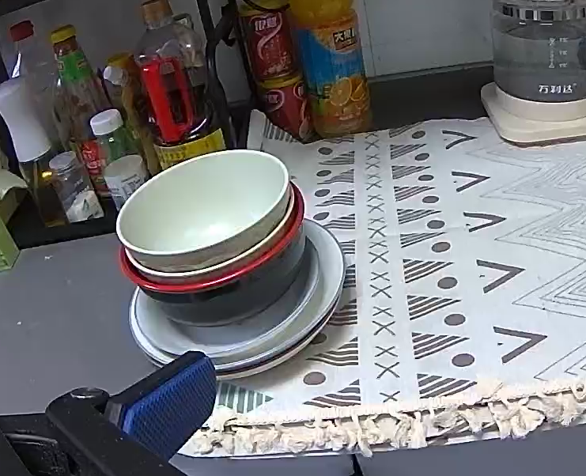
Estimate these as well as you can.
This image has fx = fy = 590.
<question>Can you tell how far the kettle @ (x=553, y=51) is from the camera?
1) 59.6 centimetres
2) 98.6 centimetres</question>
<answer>1)</answer>
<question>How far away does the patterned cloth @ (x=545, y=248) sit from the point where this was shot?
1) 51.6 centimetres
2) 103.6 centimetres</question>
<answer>1)</answer>
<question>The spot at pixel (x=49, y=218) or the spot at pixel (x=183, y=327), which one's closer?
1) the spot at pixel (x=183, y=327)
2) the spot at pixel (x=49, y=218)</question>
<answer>1)</answer>
